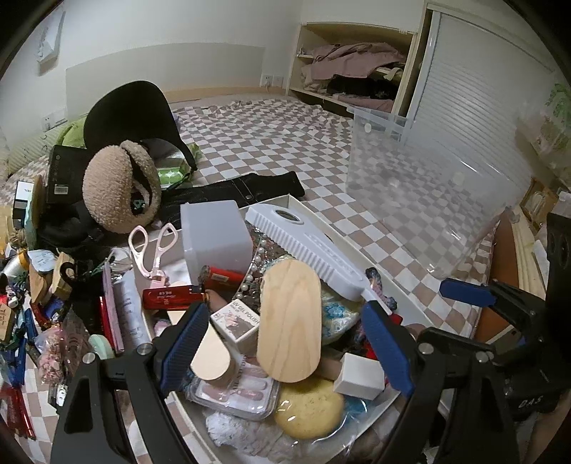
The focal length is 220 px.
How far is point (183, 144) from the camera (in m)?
0.357
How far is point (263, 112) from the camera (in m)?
0.892
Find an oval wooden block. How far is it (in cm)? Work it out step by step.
Location: (290, 308)
Opposite edges: (260, 319), (321, 322)
Size in the image = sqrt((321 - 260)^2 + (322 - 319)^2) = 61 px
Actual size ≈ 4.4 cm
Depth = focal length * actual size / size in the image = 220 * 4.4 / 61 = 15.9 cm
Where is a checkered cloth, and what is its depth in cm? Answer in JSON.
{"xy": [266, 137], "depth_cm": 67.1}
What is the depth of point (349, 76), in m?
0.857
